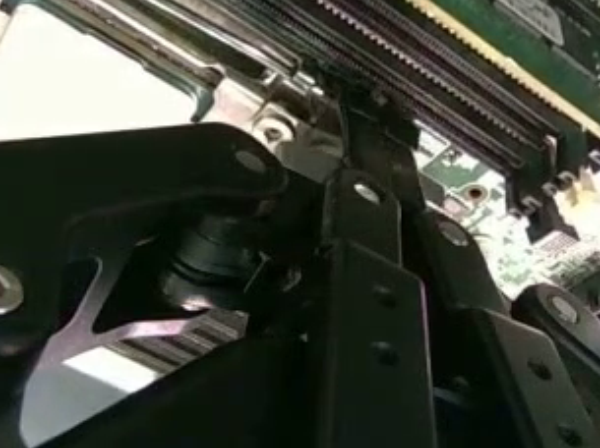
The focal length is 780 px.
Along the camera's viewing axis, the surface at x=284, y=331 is 9.5 centimetres out.
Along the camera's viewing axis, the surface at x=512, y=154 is 15.1 centimetres out.
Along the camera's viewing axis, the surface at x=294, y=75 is 14.8 centimetres out.
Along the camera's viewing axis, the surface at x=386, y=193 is 12.1 centimetres out.
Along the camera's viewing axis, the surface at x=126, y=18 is 14.1 centimetres out.
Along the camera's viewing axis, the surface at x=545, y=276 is 18.2 centimetres out.
